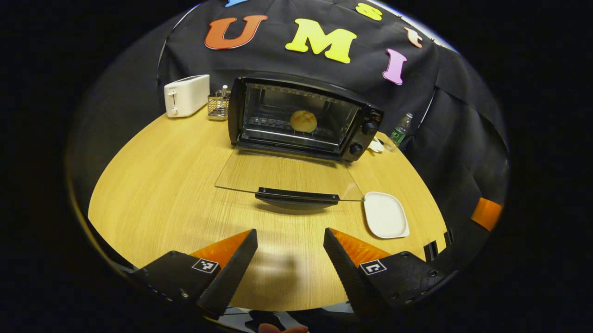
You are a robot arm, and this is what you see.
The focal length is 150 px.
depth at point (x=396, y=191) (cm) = 33.9
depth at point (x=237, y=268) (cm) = 8.0
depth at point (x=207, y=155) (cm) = 28.8
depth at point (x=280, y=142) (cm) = 32.3
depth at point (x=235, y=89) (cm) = 21.1
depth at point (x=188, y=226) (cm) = 16.7
